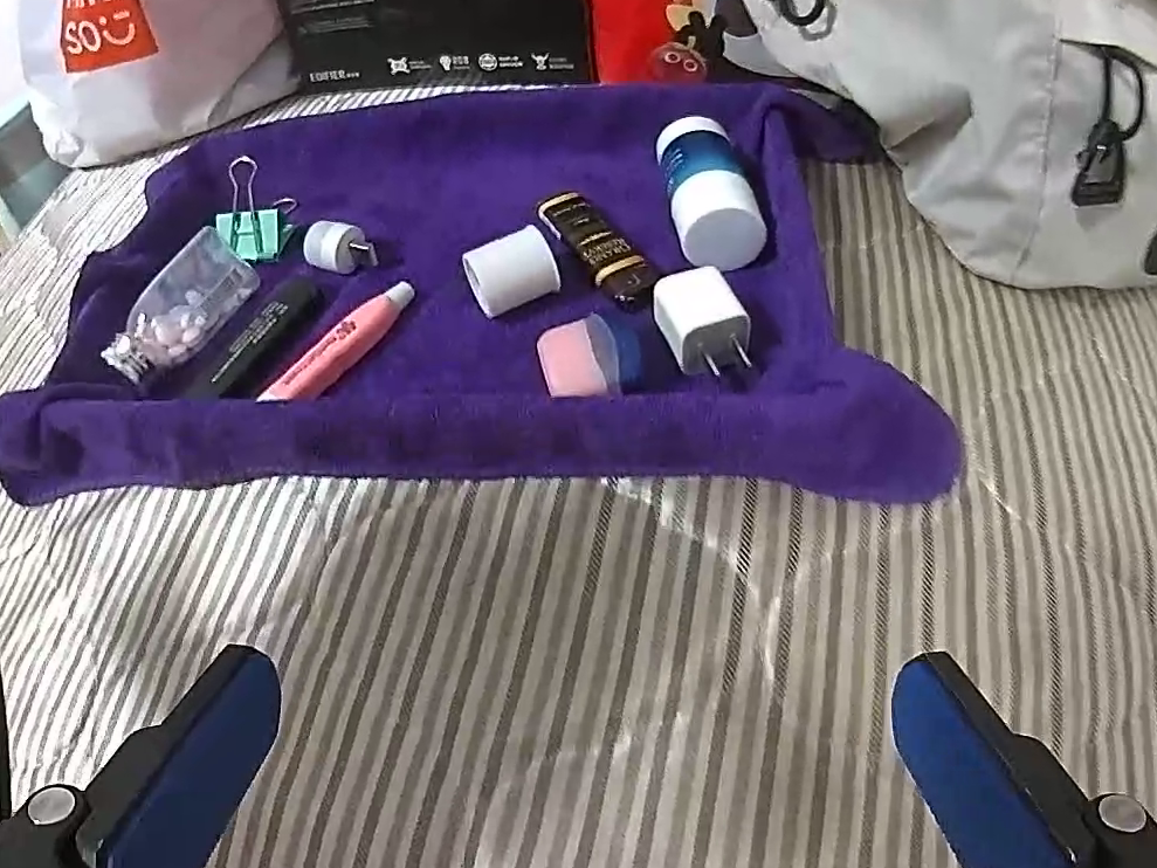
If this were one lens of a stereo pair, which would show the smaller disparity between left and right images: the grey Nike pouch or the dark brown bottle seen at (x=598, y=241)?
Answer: The dark brown bottle
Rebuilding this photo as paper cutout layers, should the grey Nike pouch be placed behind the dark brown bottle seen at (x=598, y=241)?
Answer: No
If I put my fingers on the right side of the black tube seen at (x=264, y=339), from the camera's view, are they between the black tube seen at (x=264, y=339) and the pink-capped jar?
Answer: Yes
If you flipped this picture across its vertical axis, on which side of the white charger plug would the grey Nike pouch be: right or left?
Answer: Left
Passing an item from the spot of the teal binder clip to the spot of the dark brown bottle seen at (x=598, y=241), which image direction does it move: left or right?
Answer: Right
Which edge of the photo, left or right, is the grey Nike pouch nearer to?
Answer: Right
